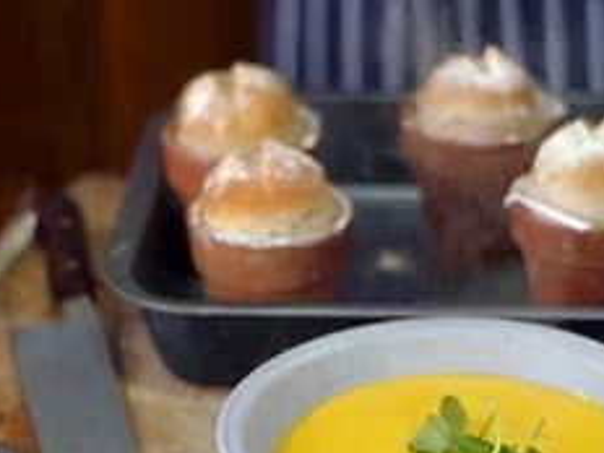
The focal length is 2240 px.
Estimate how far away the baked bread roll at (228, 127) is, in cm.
124.4
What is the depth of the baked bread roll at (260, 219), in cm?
114.5
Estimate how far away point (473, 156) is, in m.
1.263
